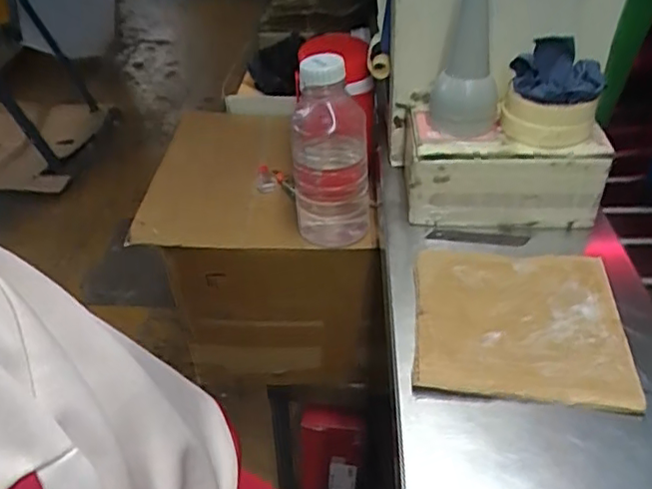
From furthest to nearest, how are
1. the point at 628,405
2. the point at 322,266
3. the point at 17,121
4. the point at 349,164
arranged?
the point at 17,121 → the point at 322,266 → the point at 349,164 → the point at 628,405

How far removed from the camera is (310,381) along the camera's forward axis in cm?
95.8

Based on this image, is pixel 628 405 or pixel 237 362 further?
pixel 237 362

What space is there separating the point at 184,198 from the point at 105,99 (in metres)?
2.075

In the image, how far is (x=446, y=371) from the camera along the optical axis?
0.483 metres

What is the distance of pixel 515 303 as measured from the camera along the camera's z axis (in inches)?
20.99

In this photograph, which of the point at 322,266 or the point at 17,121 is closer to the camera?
the point at 322,266

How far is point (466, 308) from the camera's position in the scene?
1.750 feet

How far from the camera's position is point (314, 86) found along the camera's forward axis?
0.656 m

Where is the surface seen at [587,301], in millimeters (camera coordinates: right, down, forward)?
(234, 51, 539)

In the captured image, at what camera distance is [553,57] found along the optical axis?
1.908ft

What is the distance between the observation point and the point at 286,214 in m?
0.829

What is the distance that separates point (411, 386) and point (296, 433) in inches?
25.47

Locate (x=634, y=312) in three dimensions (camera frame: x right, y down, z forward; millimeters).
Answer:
(276, 61, 539)

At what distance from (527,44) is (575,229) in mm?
197

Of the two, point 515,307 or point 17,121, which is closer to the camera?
point 515,307

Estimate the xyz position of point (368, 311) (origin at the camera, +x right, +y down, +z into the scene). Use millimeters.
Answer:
(59, 92, 821)

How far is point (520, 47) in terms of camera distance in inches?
23.67

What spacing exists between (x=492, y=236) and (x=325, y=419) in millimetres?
537

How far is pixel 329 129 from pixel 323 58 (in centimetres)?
7.7

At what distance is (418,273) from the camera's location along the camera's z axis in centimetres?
57.5

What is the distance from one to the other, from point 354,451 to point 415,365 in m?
0.650

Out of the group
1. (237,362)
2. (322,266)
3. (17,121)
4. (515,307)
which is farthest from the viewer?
(17,121)
